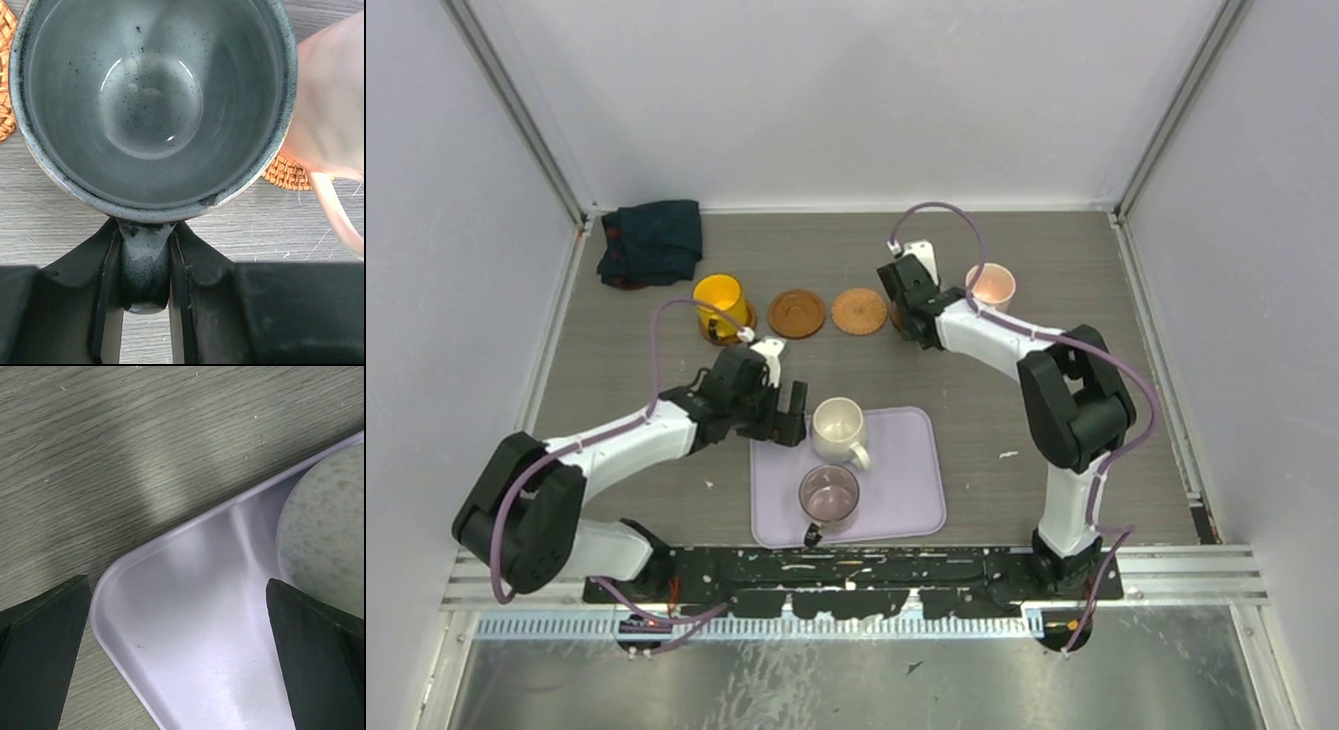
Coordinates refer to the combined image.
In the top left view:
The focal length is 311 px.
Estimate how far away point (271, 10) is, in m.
0.090
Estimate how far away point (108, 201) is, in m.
0.090
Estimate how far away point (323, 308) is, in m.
0.031
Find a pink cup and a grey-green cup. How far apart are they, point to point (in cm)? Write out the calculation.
Pink cup: at (352, 119), depth: about 12.5 cm
Grey-green cup: at (151, 89), depth: about 12.6 cm
Difference in the image plane: about 8.3 cm
Depth difference = 12.6 - 12.5 = 0.1 cm
Total distance = sqrt(difference in the image plane^2 + depth difference^2) = sqrt(8.3^2 + 0.1^2) = 8.3 cm
